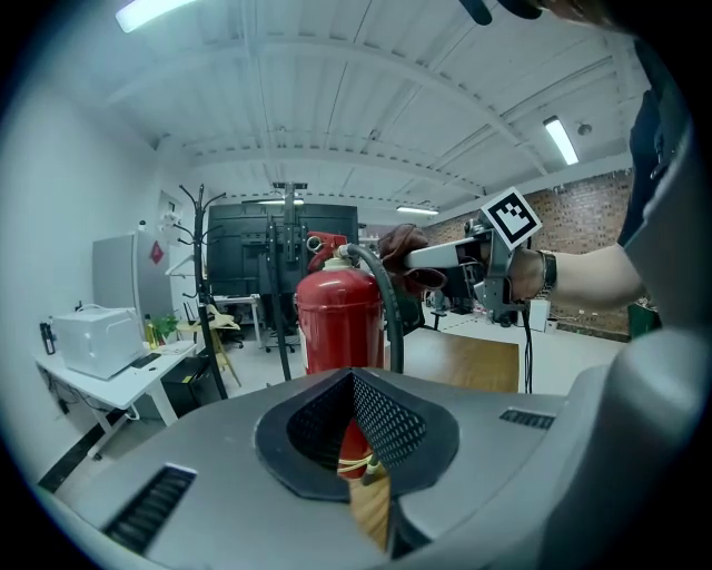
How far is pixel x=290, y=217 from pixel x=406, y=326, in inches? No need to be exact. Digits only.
67
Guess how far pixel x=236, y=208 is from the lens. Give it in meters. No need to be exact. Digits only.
1.09
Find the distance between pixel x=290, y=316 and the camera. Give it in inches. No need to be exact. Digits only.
91
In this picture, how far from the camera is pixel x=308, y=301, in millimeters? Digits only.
204
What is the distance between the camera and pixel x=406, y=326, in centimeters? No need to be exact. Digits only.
191
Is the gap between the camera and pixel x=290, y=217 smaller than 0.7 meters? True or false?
false
